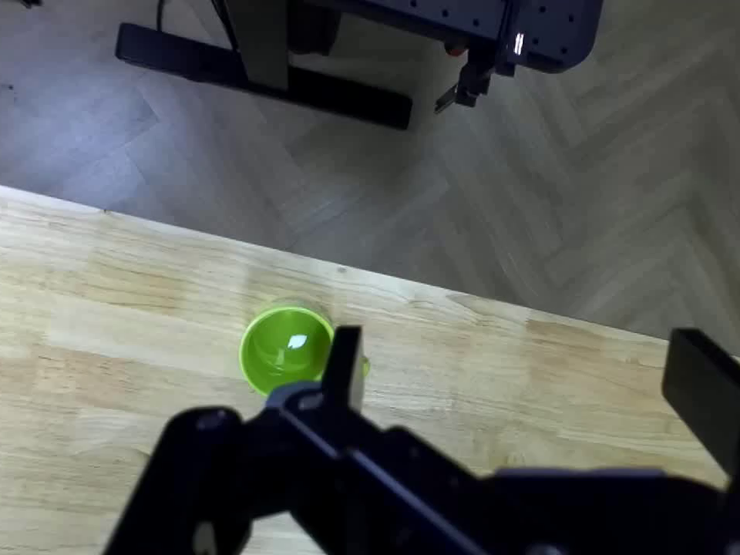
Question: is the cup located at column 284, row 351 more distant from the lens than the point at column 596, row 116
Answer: no

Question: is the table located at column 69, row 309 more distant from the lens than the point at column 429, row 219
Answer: no

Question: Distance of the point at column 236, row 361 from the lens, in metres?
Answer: 0.587 metres

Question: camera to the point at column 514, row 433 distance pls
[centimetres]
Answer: 63.8 centimetres

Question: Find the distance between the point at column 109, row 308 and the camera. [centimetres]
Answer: 56.6 centimetres

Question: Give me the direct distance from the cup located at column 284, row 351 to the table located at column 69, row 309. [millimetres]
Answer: 204 millimetres

